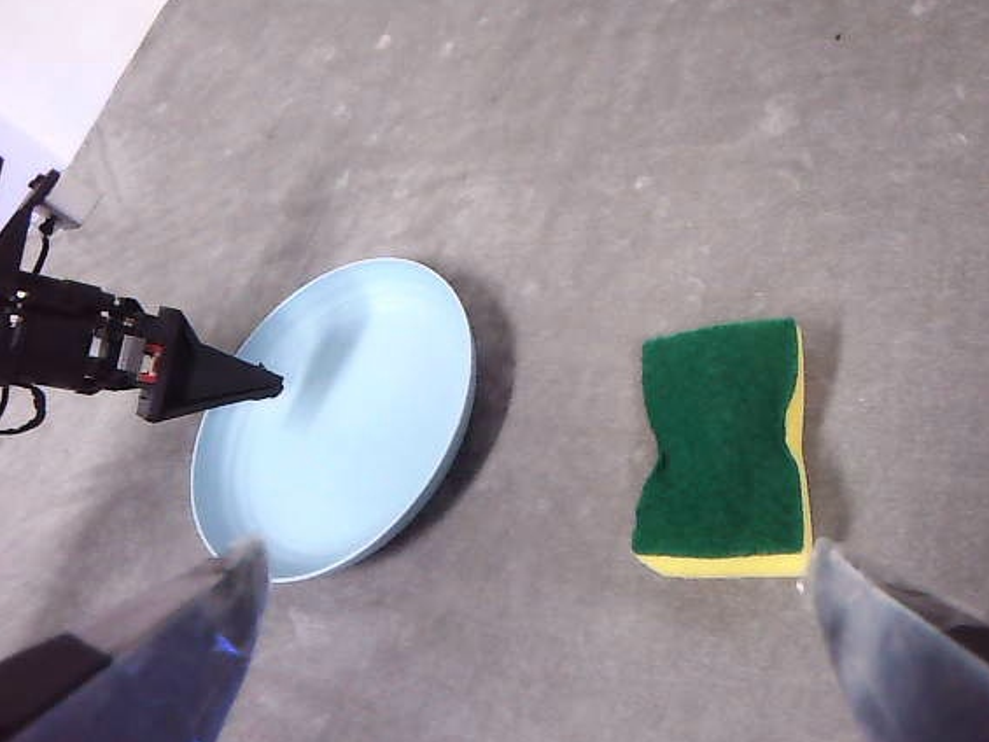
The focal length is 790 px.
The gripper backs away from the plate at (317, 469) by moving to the right.
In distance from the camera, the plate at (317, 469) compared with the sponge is farther.
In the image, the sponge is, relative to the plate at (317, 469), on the right.
